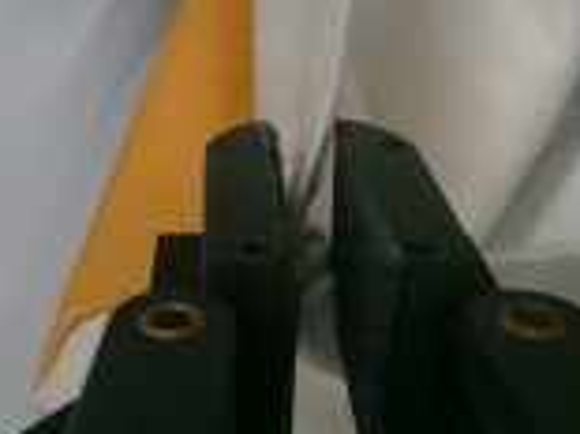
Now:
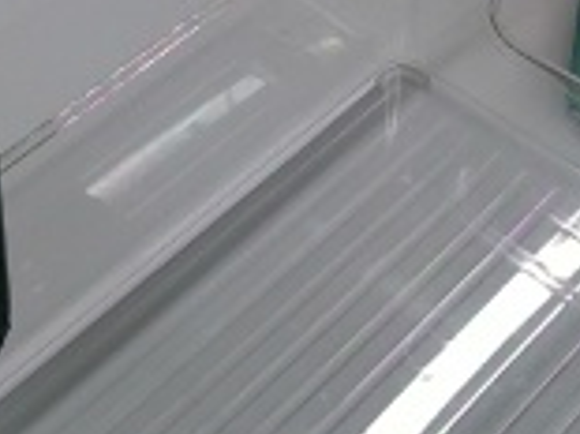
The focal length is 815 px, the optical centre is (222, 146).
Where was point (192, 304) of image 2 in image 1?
out of view
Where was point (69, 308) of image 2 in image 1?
out of view
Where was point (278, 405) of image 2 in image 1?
out of view
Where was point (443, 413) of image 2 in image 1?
out of view
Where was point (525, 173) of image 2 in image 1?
out of view
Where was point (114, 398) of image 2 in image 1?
out of view
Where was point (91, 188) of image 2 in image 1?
out of view
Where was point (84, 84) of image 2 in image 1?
out of view
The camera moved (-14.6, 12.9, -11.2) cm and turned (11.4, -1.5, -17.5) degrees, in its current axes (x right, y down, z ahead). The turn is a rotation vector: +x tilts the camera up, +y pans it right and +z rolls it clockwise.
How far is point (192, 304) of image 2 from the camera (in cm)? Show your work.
Same point in image 1: out of view, so can't triangulate
Depth by eye ~ 23.6 cm
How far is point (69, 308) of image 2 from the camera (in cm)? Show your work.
Same point in image 1: out of view, so can't triangulate
Depth by eye ~ 24.1 cm
